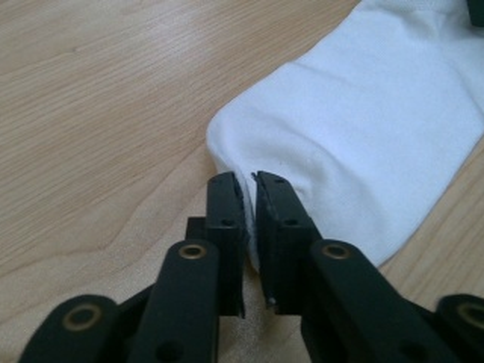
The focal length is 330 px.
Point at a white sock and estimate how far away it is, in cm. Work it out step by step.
Pixel: (362, 123)
Opposite edges: (308, 53), (452, 176)
Size in the image = √((452 - 308)² + (176 - 53)²) = 189 px
True size ≈ 7.9 cm
Depth = focal length × true size / size in the image = 330 × 7.9 / 189 = 13.8 cm
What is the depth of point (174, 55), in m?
0.156
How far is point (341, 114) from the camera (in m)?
0.131
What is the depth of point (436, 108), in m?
0.131
